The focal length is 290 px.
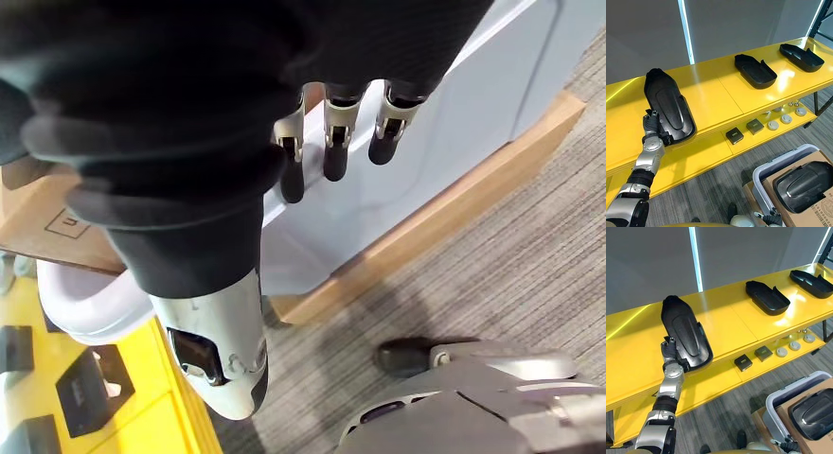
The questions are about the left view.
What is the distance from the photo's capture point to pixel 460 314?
54.0 cm

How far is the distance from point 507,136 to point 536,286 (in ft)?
0.965

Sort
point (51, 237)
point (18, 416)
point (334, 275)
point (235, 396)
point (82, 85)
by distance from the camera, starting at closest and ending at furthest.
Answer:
point (82, 85)
point (235, 396)
point (51, 237)
point (334, 275)
point (18, 416)

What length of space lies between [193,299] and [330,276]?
1.267 feet

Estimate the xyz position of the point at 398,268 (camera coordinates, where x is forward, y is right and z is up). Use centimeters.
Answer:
(59.7, 21.3, -6.6)

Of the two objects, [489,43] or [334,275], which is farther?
[334,275]

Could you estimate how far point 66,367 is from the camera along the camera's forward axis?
563mm

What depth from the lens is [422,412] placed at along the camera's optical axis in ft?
0.629

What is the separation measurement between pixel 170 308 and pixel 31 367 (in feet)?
2.578

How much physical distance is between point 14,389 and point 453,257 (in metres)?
0.953

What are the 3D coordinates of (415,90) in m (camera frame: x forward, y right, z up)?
(0.085, 0.035, 0.043)

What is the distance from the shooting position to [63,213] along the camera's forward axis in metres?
0.134

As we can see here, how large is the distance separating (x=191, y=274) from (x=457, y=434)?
16.6 cm

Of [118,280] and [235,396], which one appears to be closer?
[235,396]

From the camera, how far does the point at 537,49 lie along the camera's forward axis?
21.6 cm

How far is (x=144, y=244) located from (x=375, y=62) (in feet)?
0.206

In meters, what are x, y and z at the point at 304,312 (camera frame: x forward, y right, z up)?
(0.489, 0.014, -0.130)

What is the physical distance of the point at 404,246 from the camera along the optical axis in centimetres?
50.3

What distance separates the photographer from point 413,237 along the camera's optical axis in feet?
1.599

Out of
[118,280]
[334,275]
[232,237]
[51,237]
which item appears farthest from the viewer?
[334,275]

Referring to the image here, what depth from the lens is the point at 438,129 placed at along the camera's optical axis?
0.802 ft

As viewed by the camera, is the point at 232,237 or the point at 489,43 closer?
the point at 232,237

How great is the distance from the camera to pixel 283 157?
68 mm
